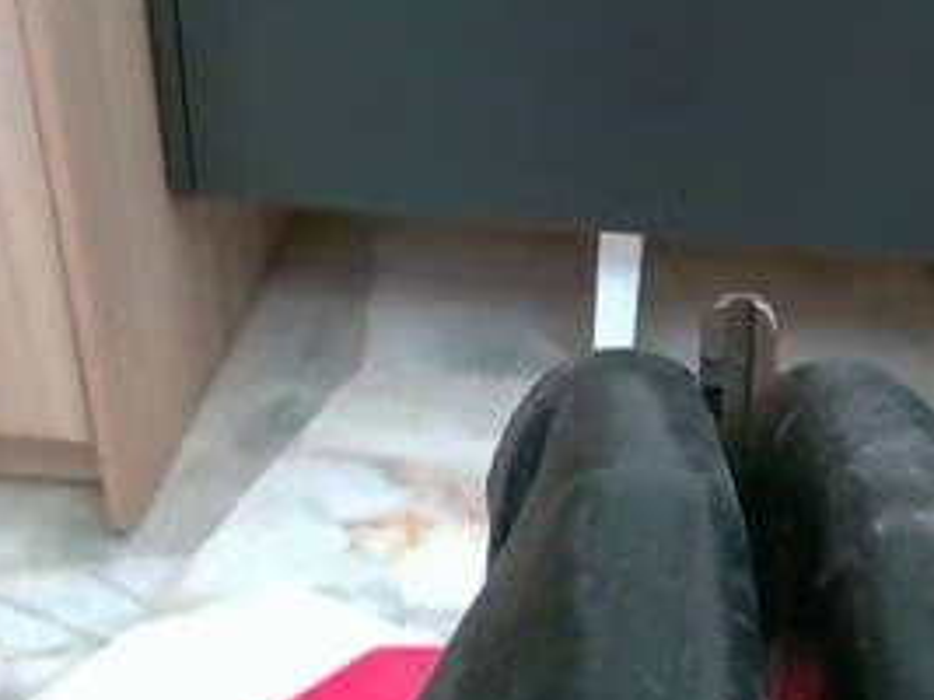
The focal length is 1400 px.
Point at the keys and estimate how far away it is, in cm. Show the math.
Location: (732, 348)
Edges: (739, 295), (739, 456)
Apparent size = 456 − 295 = 161 px
True size ≈ 1.1 cm
Depth = focal length × true size / apparent size = 1400 × 1.1 / 161 = 9.6 cm
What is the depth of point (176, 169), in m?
1.09
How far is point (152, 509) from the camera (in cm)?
111.6
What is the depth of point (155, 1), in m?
1.02
